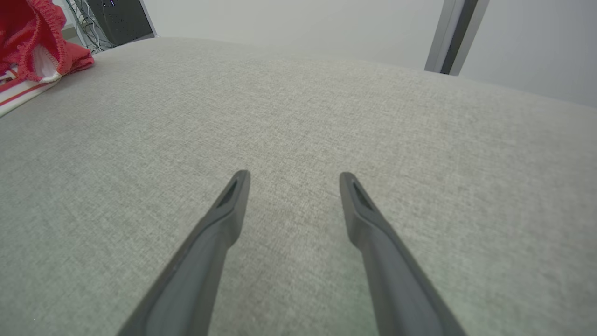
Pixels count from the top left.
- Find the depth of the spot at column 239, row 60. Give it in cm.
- 29.2 cm
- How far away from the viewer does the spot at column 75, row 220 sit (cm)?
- 12.3 cm
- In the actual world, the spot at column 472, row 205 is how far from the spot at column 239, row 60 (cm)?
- 28.8 cm
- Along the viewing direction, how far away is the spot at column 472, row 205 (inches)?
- 4.4 in
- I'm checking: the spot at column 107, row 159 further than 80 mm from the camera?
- yes
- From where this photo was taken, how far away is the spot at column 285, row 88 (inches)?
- 8.4 in
